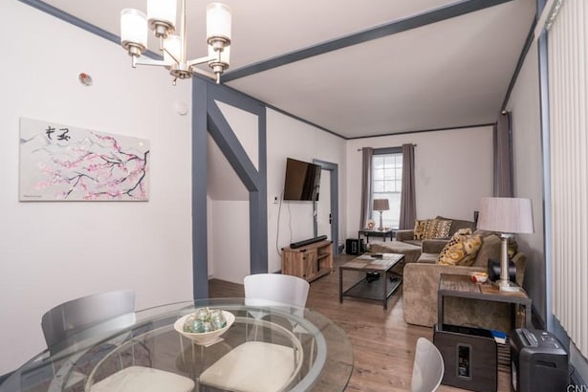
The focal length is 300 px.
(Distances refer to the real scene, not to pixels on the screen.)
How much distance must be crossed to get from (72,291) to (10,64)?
66.3 inches

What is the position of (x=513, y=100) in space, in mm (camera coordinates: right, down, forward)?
(2721, -1177, 3719)

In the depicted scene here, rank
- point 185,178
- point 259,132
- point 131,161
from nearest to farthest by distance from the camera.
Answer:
point 131,161
point 185,178
point 259,132

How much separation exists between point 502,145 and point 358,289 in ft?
9.13

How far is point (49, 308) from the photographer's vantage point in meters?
2.27

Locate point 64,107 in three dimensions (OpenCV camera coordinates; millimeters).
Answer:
(-1772, -684, 2377)

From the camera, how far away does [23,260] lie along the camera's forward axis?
2161 mm

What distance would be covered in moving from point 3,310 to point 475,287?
11.3ft

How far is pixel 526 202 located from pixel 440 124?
426 cm

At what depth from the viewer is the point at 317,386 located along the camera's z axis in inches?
43.9

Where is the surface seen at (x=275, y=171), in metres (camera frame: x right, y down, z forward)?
(-0.28, -0.38, 4.78)

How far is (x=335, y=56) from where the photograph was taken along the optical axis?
10.0ft

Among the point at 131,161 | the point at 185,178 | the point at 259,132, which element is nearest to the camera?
the point at 131,161

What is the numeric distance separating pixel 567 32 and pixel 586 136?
0.69m

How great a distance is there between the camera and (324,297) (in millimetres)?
3953

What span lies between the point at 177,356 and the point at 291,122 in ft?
14.0

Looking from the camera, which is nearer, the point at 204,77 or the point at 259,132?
the point at 204,77

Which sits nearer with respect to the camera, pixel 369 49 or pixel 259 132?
pixel 369 49

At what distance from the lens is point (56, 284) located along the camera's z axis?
2.32 m

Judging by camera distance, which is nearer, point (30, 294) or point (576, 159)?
point (576, 159)

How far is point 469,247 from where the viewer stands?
297 cm

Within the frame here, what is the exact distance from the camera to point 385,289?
11.6 feet

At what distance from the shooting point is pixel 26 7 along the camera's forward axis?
7.17 feet
